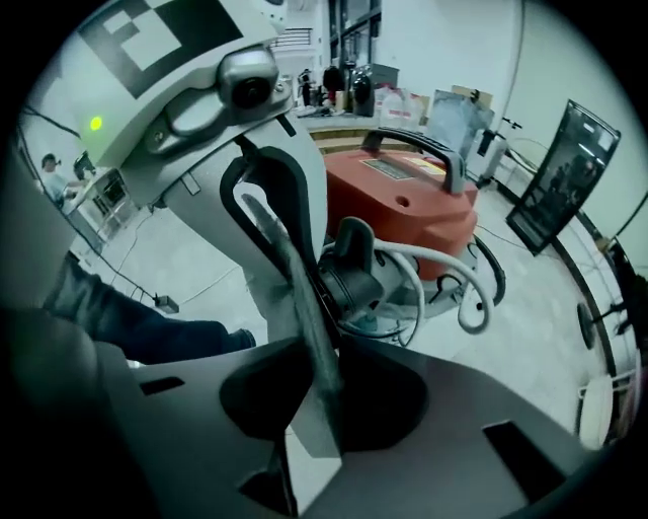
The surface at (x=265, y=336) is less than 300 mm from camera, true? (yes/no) no
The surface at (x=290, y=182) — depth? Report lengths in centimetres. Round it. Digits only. 10
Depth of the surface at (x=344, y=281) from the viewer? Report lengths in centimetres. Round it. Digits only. 12
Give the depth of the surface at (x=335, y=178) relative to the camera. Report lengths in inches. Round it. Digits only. 5
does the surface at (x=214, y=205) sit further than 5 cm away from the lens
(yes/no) yes
